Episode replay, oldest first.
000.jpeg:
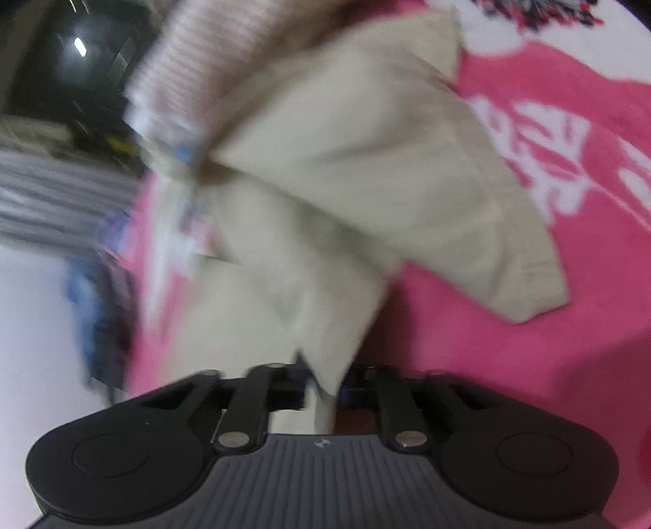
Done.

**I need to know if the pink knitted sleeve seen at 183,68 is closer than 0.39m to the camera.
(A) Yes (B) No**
(A)

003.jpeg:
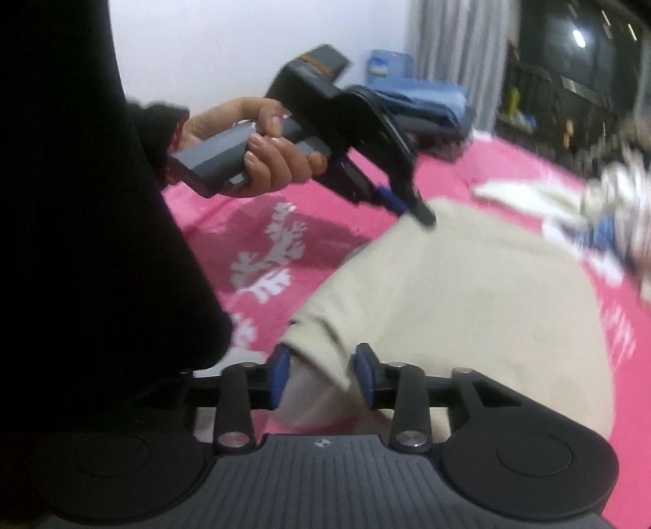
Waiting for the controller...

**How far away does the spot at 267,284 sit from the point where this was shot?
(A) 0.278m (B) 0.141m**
(A)

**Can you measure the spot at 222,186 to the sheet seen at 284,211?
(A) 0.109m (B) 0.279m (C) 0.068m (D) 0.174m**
(D)

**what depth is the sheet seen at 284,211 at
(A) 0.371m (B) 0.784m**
(A)

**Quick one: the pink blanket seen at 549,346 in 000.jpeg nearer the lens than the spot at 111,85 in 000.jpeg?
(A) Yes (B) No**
(A)

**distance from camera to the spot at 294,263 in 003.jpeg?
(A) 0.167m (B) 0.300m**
(B)

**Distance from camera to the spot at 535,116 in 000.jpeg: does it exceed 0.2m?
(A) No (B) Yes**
(A)

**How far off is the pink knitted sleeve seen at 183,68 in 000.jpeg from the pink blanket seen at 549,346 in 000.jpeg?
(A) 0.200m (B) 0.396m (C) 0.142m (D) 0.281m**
(B)

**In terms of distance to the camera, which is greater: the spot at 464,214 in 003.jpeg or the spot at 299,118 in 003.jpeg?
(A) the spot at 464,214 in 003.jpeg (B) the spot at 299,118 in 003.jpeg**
(A)

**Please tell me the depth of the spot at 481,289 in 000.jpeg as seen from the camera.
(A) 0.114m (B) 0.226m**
(A)

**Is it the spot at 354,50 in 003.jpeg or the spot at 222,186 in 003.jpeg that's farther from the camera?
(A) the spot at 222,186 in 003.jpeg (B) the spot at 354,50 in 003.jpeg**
(B)

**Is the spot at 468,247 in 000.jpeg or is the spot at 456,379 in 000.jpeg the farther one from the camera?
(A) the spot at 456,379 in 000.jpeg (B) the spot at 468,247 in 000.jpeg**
(B)

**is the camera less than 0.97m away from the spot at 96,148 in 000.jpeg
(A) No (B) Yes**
(A)

